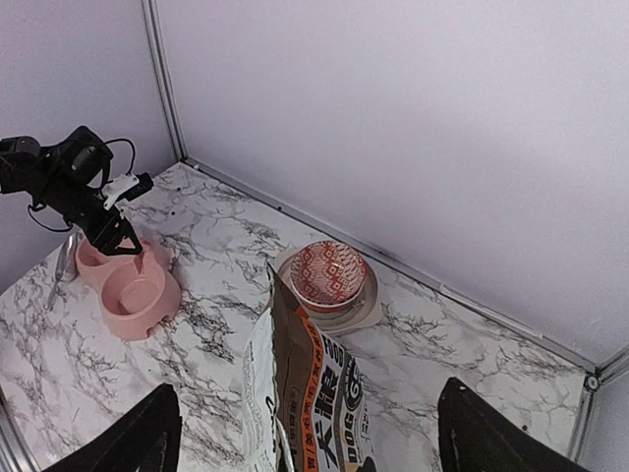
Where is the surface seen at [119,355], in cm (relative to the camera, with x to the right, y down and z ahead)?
(-32.4, 21.2, 50.2)

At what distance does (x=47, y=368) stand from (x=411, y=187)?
0.737 m

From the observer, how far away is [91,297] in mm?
586

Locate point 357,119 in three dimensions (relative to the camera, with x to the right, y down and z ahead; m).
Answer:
(0.085, -0.187, 0.535)

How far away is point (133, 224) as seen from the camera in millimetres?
735

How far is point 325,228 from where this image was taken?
2.367ft

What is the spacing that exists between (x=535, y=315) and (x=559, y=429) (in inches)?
8.49

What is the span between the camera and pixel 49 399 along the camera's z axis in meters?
0.425

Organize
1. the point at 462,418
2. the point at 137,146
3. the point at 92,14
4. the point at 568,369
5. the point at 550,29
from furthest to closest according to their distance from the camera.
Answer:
the point at 137,146 > the point at 92,14 > the point at 568,369 > the point at 550,29 > the point at 462,418

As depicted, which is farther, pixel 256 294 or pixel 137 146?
pixel 137 146

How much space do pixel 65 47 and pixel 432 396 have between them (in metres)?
0.990

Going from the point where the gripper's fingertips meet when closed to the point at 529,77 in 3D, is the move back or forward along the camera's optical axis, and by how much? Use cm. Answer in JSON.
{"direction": "forward", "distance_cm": 23.3}

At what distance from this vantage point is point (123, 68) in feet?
2.274

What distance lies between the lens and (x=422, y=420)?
42.9cm

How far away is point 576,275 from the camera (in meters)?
0.419

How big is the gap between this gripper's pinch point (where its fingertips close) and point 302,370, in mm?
139

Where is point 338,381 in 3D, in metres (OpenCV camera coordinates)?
(0.029, 0.131, 0.280)

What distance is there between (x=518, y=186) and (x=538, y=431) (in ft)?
1.279

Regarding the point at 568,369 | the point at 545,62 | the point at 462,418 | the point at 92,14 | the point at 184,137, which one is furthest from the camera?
the point at 184,137

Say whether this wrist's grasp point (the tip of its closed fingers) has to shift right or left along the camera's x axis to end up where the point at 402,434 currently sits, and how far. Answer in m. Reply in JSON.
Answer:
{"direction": "right", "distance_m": 0.138}

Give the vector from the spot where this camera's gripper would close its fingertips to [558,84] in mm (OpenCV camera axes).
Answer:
(308, -234, 212)

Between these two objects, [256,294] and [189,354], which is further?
[256,294]

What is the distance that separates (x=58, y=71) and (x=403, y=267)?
33.96 inches

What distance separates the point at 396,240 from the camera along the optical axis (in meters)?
0.637

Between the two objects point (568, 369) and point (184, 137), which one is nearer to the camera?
point (568, 369)

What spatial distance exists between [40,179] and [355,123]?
1.621 ft

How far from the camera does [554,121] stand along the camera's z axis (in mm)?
335
